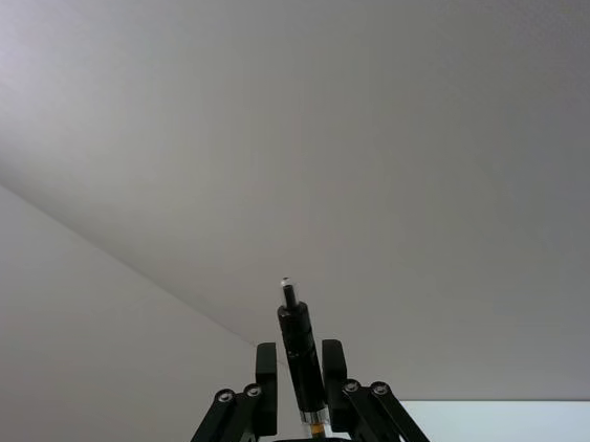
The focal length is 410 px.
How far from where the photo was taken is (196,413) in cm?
80.0

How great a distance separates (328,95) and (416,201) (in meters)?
0.109

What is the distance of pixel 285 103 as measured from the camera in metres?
0.300

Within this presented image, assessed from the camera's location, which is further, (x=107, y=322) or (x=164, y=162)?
(x=107, y=322)

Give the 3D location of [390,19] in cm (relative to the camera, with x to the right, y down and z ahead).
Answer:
(5.0, -10.6, 22.0)

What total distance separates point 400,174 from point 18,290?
76.0 cm

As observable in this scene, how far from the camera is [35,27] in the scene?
0.358m

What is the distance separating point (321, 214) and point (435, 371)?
1.076ft

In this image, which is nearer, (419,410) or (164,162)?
(164,162)

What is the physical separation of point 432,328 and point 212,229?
0.294 meters

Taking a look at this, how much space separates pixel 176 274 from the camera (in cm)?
74.8

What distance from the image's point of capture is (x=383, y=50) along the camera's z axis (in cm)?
23.6

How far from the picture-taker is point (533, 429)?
47.9cm

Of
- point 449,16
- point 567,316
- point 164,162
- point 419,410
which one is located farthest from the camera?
point 419,410

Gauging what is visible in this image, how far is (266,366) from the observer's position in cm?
15.2

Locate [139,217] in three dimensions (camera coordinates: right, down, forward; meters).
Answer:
(-0.229, -0.005, 0.605)

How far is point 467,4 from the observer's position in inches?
7.82

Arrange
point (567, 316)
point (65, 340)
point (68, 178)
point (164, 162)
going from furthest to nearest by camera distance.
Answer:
point (65, 340)
point (68, 178)
point (164, 162)
point (567, 316)

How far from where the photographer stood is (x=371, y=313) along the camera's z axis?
0.518 m

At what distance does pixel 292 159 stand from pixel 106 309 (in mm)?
629

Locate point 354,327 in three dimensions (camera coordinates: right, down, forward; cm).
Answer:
(8.3, 14.9, 57.5)

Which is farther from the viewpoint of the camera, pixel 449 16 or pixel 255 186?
pixel 255 186

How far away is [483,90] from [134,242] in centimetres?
62.5
